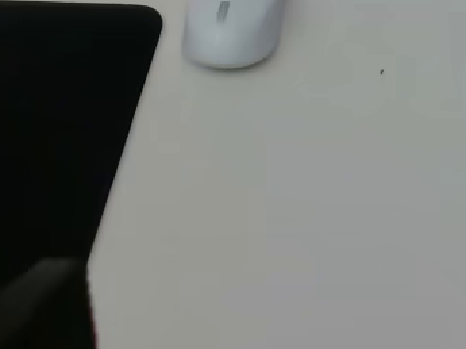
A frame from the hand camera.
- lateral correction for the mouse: left
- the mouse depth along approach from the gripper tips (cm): 35.8
